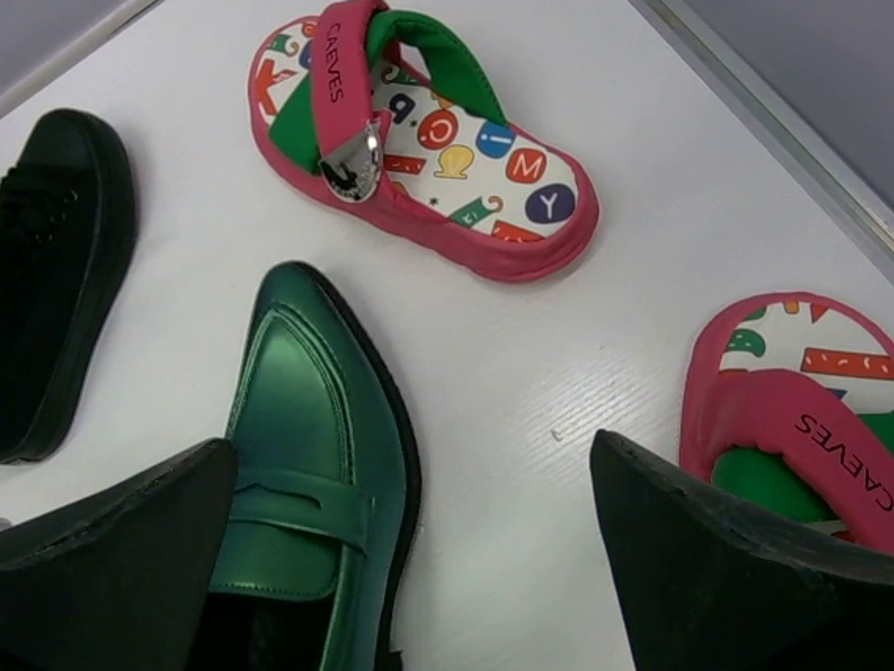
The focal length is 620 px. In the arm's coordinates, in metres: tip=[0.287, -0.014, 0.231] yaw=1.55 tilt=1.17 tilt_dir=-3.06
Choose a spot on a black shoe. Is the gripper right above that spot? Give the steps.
Black shoe: pixel (33, 278)
Where the gripper would land: (515, 506)
Offset right in the picture ~ -0.293 m
Offset up in the picture ~ 0.146 m
Picture right, in the arm's axes = (cos(yaw), sin(yaw)) = (cos(1.55), sin(1.55)) = (0.021, 1.000)
Picture up, in the arm's axes = (-sin(yaw), cos(yaw)) = (-1.000, 0.021)
Move = offset right * picture right + offset up * picture up = -0.293 * (0.021, 1.000) + 0.146 * (-1.000, 0.021) = (-0.152, -0.290) m
Goal = tip + move = (0.287, -0.014) + (-0.152, -0.290) = (0.135, -0.304) m
Length of the move = sqrt((-0.152)**2 + (-0.290)**2) = 0.327 m
Lined up (within 0.02 m)? 0.327 >= 0.02, so no
